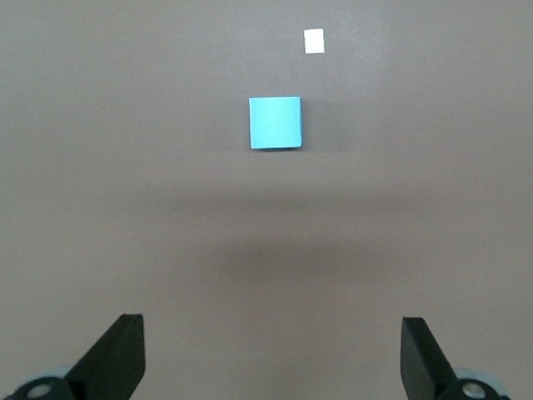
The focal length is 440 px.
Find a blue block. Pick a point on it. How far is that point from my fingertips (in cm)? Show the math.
Where the fingertips would meet: pixel (274, 325), depth ≈ 16.4 cm
Blue block: pixel (274, 122), depth ≈ 52.7 cm
Ahead = object depth − fingertip depth = 52.7 − 16.4 = 36.3 cm
Right of the fingertips ≈ -2.3 cm
Down from the fingertips ≈ -10.8 cm
Distance = √(ahead² + right² + down²) = √(36.3² + (-2.3)² + (-10.8)²) = 37.9 cm
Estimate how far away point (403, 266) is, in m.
0.606
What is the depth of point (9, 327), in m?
0.623
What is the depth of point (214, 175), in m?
0.591
